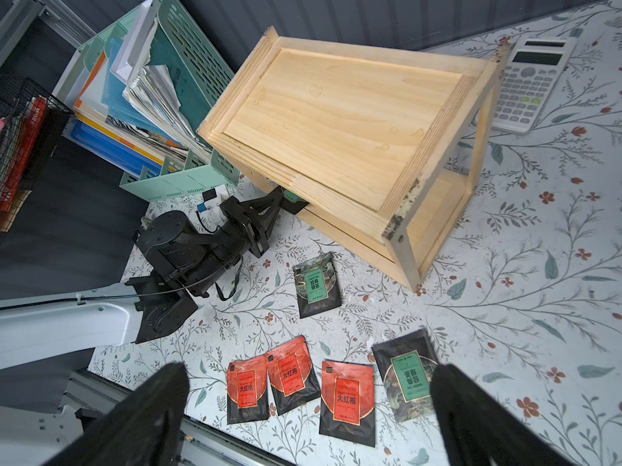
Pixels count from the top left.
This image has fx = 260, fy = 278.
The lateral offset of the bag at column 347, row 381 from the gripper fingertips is five centimetres right.
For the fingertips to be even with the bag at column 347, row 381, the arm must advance nineteen centimetres.
